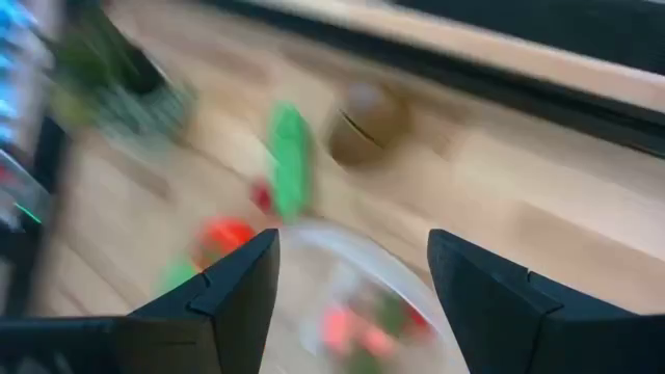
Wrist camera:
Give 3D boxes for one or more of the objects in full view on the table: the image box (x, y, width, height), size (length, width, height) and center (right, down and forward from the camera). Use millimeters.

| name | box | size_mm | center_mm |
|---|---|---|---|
| small red object | [405, 303, 25, 33] | [25, 10, 32] | [63, 90, 238] |

